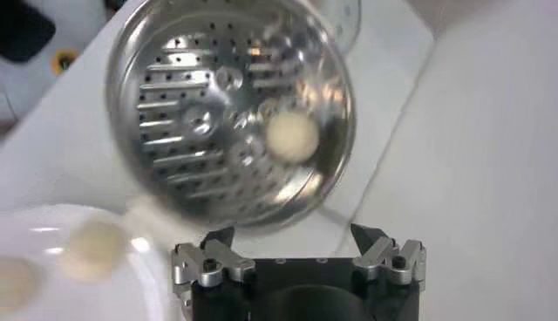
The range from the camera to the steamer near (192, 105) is 38 centimetres.
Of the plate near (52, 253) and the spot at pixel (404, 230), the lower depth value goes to the plate near (52, 253).
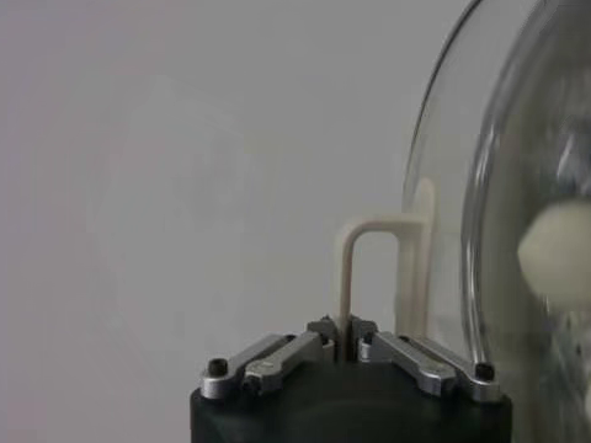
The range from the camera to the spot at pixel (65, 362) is 54 centimetres.
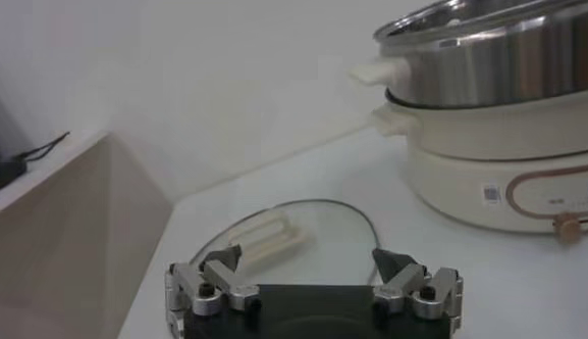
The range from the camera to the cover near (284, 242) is 41 centimetres.
